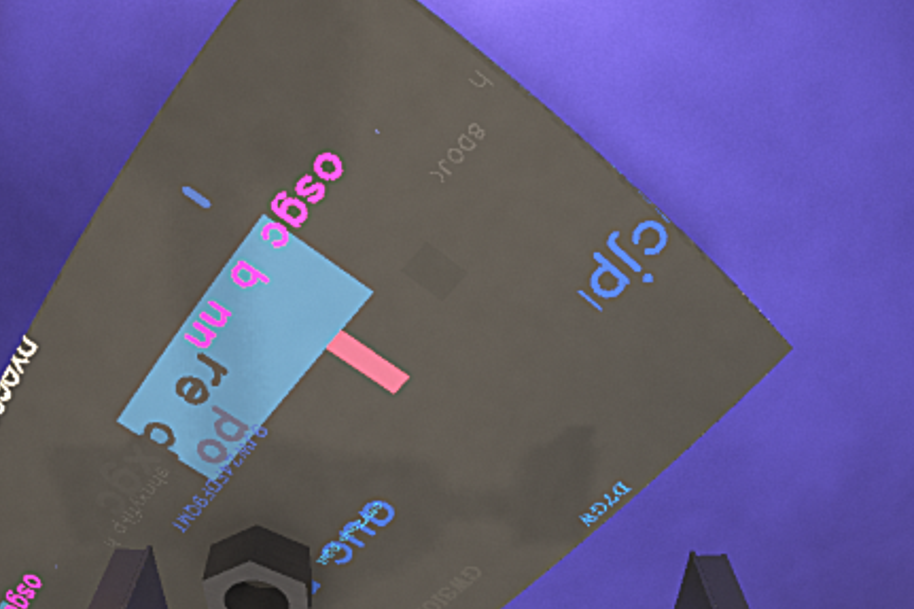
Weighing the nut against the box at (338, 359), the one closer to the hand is the box.
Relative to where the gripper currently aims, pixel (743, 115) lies 83 mm to the right and 65 mm up.
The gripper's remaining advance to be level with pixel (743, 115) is 100 mm.
